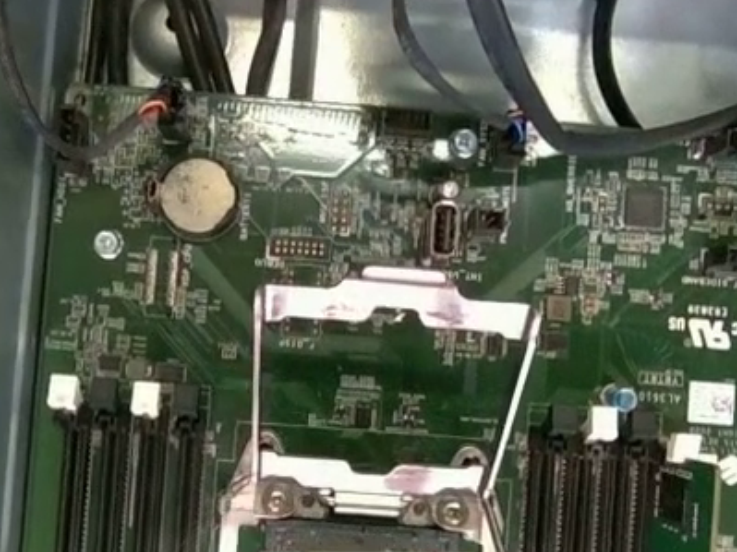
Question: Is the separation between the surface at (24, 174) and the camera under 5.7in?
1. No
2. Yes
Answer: 1.

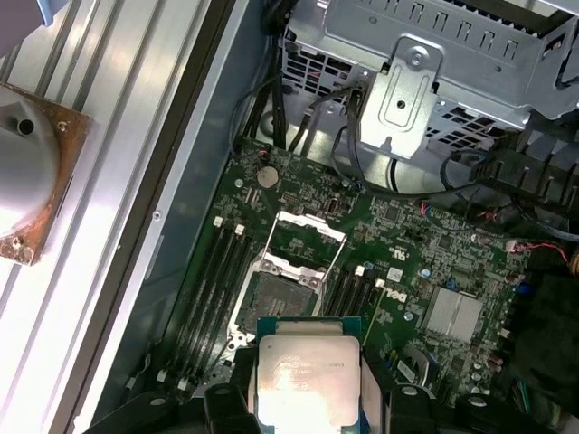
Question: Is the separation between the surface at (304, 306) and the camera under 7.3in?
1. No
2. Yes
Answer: 1.

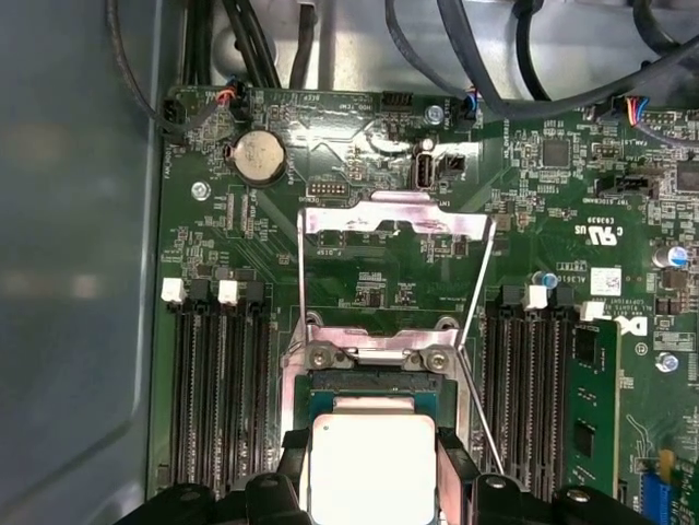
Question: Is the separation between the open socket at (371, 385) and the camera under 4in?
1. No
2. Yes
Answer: 1.

